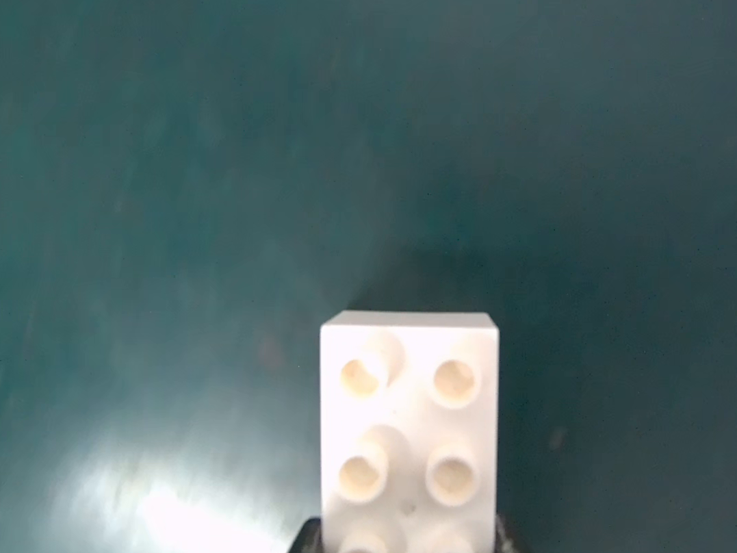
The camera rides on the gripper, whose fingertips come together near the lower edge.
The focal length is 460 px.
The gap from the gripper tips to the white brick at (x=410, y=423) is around 0.032 meters.
